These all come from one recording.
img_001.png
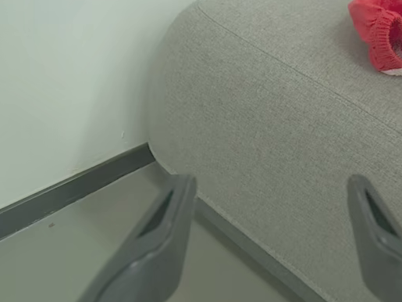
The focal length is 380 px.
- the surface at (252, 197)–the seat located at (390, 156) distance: 17.0 centimeters
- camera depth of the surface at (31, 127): 49.9 centimeters
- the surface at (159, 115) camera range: 50.8 centimeters
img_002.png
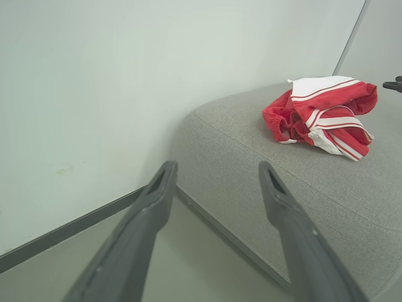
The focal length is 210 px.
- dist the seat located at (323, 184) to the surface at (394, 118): 58.4 centimeters
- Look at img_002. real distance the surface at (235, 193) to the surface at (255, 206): 5.2 centimeters
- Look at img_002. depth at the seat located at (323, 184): 35.5 centimeters
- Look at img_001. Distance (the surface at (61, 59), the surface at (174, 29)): 13.7 centimeters
